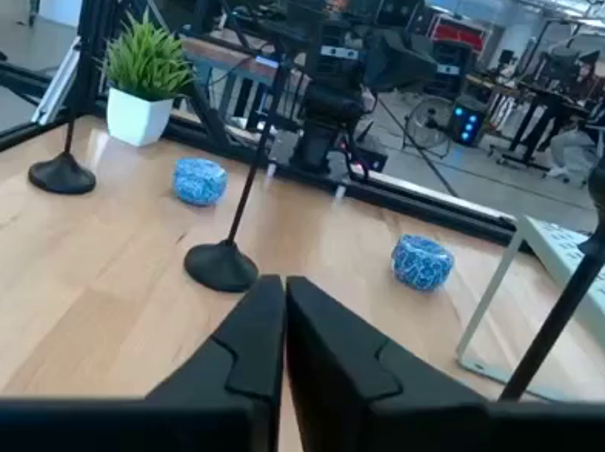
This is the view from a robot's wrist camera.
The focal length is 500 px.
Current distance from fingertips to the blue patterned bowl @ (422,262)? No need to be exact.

0.45 m.

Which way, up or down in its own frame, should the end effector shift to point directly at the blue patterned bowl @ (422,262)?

Down.

